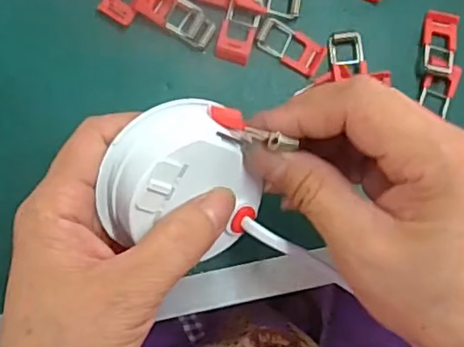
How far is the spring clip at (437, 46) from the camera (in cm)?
33.1
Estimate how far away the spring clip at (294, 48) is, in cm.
32.0
